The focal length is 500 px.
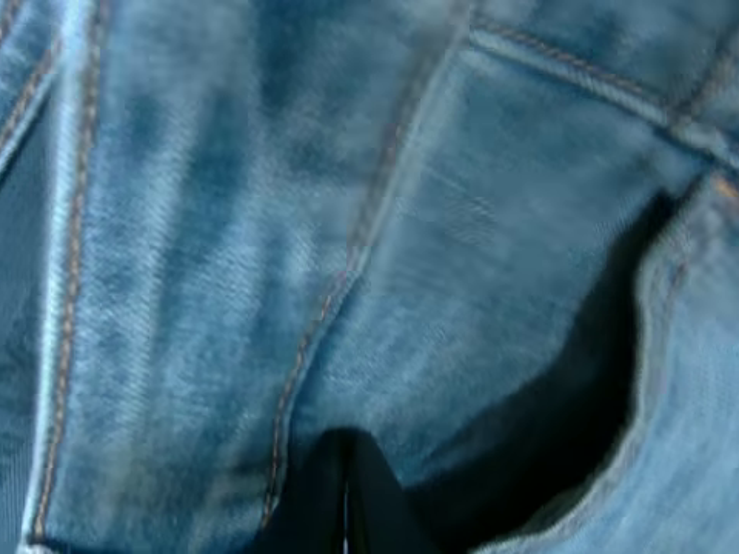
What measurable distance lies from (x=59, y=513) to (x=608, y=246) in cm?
12.0

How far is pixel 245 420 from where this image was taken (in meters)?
0.09

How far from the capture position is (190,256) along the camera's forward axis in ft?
0.29

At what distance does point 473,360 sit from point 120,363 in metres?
0.07

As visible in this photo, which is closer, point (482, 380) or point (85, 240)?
point (85, 240)

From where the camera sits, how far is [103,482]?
3.48 inches

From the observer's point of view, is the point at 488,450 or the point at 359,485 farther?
the point at 488,450

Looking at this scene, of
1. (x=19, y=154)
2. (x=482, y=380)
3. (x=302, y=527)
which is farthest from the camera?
(x=482, y=380)

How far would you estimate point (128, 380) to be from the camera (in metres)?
0.09

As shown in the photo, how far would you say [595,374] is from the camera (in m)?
0.11

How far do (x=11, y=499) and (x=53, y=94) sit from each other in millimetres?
71

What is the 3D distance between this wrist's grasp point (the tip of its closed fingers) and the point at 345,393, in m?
0.01

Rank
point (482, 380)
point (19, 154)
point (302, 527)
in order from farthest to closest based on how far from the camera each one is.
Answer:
1. point (482, 380)
2. point (19, 154)
3. point (302, 527)

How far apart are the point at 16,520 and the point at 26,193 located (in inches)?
2.28

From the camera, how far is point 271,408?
0.314 feet

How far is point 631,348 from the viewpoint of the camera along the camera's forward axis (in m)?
0.11

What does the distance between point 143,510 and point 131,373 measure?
0.03 metres

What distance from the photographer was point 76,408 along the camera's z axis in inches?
3.40

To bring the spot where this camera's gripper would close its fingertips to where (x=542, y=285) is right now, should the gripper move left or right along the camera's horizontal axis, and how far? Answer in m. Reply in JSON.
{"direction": "right", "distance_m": 0.042}

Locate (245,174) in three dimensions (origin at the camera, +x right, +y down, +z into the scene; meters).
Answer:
(-0.022, -0.018, 0.089)

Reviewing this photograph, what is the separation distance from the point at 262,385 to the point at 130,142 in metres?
0.05

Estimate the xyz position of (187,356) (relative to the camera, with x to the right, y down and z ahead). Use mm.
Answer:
(-34, 15, 90)

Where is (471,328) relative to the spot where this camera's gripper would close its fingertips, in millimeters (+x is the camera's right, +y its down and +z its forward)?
(26, -23, 9)

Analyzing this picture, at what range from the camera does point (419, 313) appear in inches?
3.93

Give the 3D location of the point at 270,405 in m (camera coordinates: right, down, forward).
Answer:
(-0.019, 0.025, 0.096)

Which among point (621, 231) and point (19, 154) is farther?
point (621, 231)
